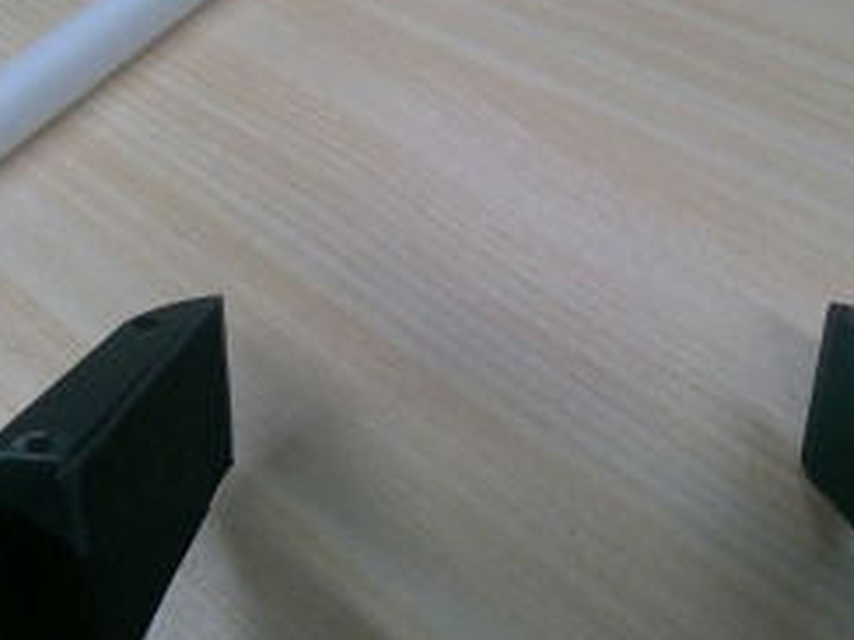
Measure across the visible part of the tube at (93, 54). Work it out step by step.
Real size ≈ 1.2 cm
Edge pixels: (66, 19), (109, 74)
Size in pixels = sqrt((109 - 66)^2 + (74 - 19)^2) = 70 px
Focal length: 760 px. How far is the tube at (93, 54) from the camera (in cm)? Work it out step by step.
Depth = focal length * real size / size in pixels = 760 * 1.2 / 70 = 13.0 cm
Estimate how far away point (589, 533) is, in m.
0.10
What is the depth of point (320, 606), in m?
0.10
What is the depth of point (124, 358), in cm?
7.3
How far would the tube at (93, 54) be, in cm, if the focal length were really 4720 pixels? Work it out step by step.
Depth = focal length * real size / size in pixels = 4720 * 1.2 / 70 = 80.9 cm
